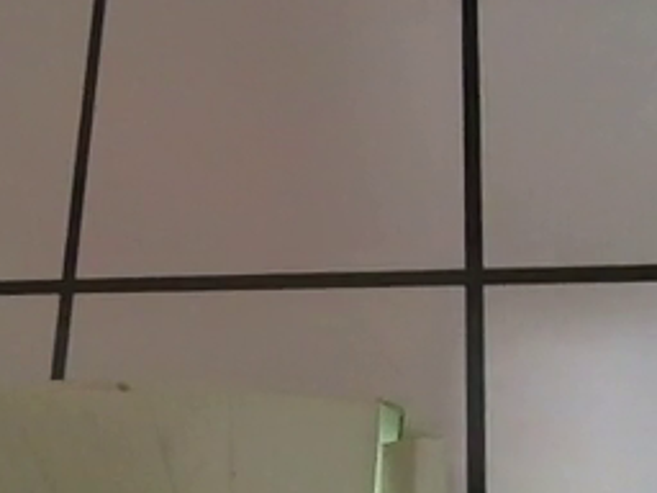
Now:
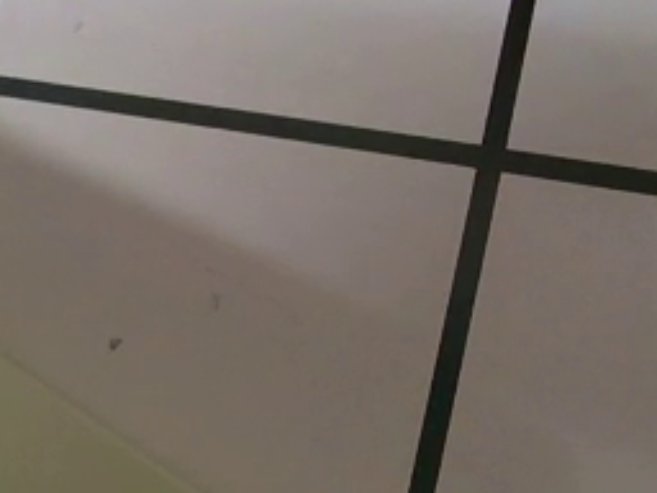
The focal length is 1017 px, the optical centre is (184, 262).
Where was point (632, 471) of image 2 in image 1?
out of view
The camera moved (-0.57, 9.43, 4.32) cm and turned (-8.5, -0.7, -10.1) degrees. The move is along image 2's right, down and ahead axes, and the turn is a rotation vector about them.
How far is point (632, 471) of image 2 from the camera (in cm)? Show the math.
Match in image 1: out of view, so can't triangulate
Estimated depth ≈ 14.9 cm
